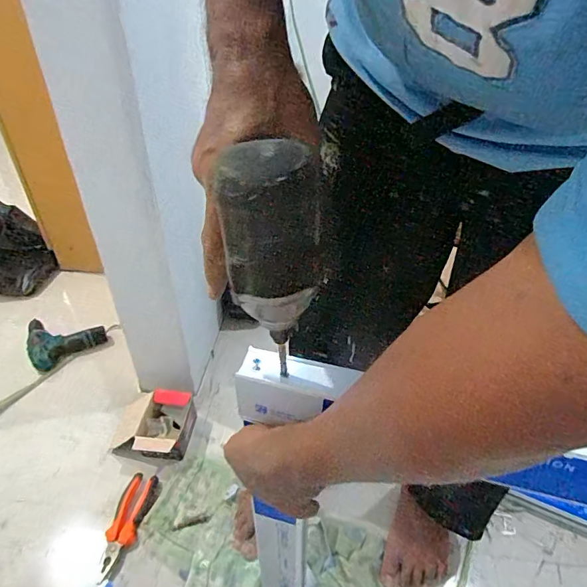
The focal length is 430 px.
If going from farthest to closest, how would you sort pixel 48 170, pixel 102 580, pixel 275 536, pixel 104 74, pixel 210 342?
pixel 48 170 → pixel 210 342 → pixel 102 580 → pixel 104 74 → pixel 275 536

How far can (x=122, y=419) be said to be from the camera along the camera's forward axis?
1003 mm

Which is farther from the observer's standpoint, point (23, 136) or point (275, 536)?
point (23, 136)

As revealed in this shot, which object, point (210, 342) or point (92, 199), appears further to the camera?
point (210, 342)

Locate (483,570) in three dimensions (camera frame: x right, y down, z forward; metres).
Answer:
(0.339, 0.495, 0.772)

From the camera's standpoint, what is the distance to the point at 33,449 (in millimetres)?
954

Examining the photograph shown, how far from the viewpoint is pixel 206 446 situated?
3.179ft

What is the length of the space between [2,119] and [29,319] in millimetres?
596

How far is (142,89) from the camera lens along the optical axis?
660mm

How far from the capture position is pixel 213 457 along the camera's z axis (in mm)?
947

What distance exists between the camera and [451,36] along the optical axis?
196 millimetres

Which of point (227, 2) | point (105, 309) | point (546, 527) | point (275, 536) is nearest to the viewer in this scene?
point (227, 2)

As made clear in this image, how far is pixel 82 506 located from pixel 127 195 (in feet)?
2.031

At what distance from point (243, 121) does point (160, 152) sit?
514 mm

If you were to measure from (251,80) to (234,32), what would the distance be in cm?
3.2

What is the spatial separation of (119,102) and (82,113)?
6.4 centimetres

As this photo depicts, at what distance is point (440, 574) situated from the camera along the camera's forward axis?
30.07 inches

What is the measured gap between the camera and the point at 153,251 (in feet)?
2.689

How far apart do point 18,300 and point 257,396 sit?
4.235ft

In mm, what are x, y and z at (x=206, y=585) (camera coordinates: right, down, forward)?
(-148, 498, 739)

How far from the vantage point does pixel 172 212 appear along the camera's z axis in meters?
0.819

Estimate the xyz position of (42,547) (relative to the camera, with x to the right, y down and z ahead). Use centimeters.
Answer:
(-46.3, 46.9, 80.0)

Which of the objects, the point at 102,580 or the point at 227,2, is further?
the point at 102,580
